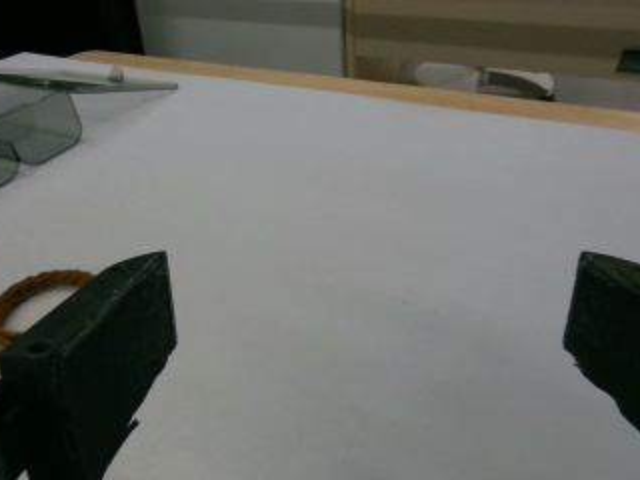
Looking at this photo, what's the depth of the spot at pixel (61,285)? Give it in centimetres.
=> 23.1 centimetres.
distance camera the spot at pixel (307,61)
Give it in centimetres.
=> 150.6 centimetres.
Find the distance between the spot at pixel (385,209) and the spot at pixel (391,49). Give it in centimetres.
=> 127.2 centimetres.
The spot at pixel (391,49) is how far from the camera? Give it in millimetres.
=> 1379 millimetres.
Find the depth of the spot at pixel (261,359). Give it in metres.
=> 0.187 metres.
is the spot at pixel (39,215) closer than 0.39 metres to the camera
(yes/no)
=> Yes.
